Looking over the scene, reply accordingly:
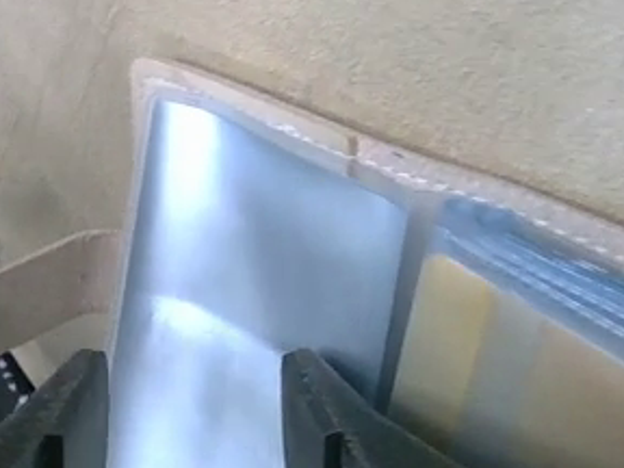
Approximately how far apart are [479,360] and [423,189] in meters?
0.027

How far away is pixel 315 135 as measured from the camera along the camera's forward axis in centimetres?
14.3

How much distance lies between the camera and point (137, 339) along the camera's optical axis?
184 mm

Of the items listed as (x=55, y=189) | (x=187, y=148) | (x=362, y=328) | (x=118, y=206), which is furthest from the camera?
(x=55, y=189)

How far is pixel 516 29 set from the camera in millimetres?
115

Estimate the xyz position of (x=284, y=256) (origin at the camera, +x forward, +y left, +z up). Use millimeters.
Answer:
(153, 5, -4)

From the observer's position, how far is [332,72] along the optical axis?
0.139m

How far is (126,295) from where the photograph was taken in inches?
7.22

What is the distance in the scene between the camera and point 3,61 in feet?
0.727

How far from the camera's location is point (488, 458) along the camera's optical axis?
13.4 centimetres

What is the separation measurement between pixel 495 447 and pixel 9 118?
0.158 metres

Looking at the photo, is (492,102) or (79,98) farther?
(79,98)

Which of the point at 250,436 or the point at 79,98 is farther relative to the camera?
the point at 79,98

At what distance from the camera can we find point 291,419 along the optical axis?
137 millimetres

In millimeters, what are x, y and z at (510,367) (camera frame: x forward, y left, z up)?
(127, -28, -19)

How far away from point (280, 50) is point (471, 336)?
5.7cm

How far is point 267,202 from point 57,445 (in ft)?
0.229

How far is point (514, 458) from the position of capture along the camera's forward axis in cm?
13.0

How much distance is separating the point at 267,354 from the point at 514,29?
7.5cm

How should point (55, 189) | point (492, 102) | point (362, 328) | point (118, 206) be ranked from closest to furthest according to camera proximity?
point (492, 102)
point (362, 328)
point (118, 206)
point (55, 189)

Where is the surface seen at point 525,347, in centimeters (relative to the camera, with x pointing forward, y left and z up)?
(12.4, -3.0, -1.6)

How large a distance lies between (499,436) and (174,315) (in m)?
0.074

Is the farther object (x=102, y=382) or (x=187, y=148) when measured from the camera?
(x=187, y=148)
